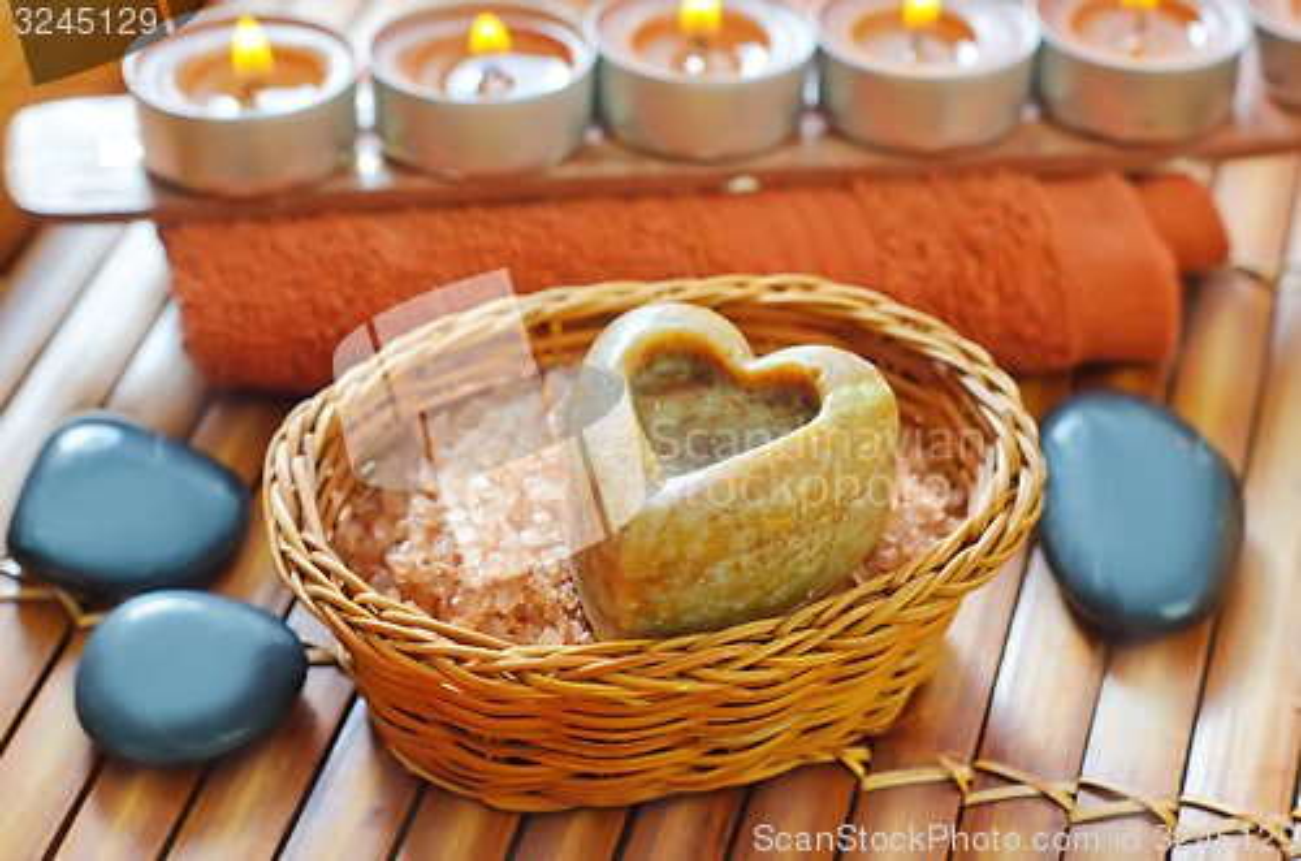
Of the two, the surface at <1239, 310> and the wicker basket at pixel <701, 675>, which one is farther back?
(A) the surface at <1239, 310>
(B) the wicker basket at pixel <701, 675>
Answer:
A
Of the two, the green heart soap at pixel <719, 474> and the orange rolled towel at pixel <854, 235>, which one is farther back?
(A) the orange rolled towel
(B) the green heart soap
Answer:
A
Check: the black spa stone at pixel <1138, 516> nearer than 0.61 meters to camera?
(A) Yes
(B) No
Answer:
A
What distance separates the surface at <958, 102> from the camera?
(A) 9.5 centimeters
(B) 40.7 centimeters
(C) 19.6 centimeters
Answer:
B
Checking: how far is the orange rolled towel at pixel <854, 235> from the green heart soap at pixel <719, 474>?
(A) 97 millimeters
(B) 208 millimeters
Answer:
A
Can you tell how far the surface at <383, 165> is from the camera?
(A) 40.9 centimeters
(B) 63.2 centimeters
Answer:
A
